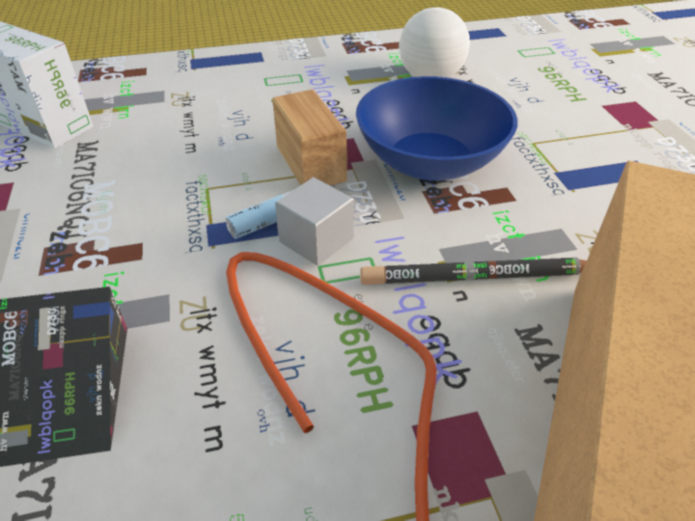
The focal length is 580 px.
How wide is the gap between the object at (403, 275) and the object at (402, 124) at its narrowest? About 6.4 cm.
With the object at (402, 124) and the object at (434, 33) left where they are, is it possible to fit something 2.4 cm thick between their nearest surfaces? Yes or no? Yes.
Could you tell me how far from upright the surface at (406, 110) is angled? About 36°.
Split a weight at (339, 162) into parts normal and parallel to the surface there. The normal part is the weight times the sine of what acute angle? About 0°.
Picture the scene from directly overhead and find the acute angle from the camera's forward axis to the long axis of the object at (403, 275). About 86°.
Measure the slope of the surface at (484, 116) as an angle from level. About 59°.
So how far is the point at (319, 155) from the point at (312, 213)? About 6.3 cm.
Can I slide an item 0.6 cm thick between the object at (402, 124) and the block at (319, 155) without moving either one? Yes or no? Yes.
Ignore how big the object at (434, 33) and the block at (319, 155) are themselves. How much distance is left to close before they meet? About 10.5 cm.
